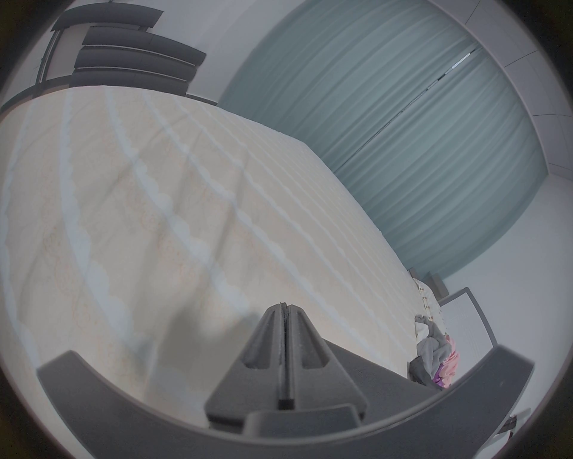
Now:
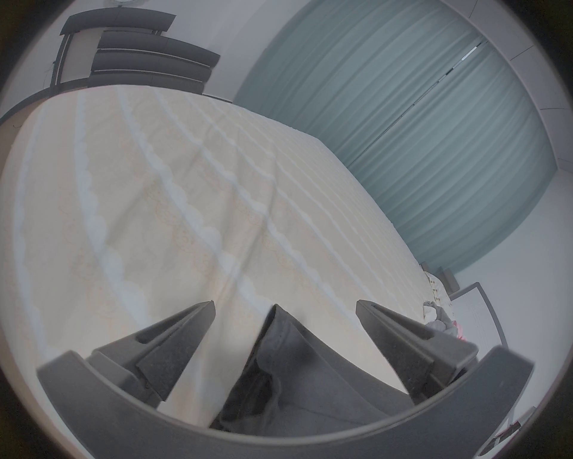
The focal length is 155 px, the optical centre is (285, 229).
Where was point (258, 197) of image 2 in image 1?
[203, 230]
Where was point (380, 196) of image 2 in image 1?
[368, 202]
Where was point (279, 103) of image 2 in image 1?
[265, 105]
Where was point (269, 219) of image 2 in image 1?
[217, 264]
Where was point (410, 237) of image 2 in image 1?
[399, 243]
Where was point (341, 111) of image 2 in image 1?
[328, 114]
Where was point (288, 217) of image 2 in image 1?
[249, 255]
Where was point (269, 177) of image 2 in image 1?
[228, 194]
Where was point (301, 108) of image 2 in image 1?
[287, 110]
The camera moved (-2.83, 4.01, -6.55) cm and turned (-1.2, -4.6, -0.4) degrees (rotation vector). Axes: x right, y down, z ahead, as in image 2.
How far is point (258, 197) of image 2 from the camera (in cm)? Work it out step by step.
In image 1: (203, 230)
Lens distortion: too large to triangulate
Estimated depth ≈ 20.3 cm
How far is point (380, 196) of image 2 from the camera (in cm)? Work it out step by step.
In image 1: (368, 202)
Lens distortion: too large to triangulate
Estimated depth ≈ 129.7 cm
